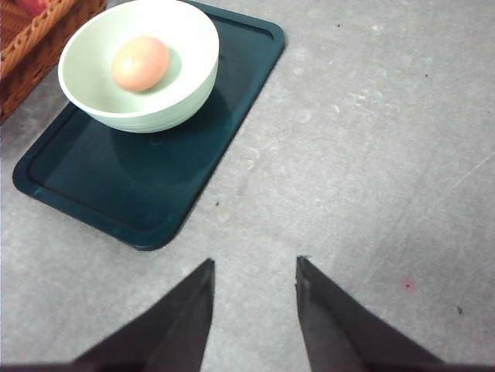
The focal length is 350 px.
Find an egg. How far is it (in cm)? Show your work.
Pixel: (140, 63)
Edge pixels: (118, 85), (161, 42)
Apparent size = sqrt((161 - 118)^2 + (85 - 42)^2) = 61 px
True size ≈ 5.6 cm
Distance = focal length * true size / apparent size = 350 * 5.6 / 61 = 32.1 cm
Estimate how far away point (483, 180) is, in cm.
29.0
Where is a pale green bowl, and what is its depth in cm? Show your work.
Pixel: (157, 108)
Edge pixels: (59, 66), (216, 66)
Apparent size = 216 - 59 = 157 px
True size ≈ 12.7 cm
Distance = focal length * true size / apparent size = 350 * 12.7 / 157 = 28.3 cm
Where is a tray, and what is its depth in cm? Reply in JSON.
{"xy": [131, 185], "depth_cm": 30.0}
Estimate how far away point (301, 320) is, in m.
0.11
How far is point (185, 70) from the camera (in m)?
0.34
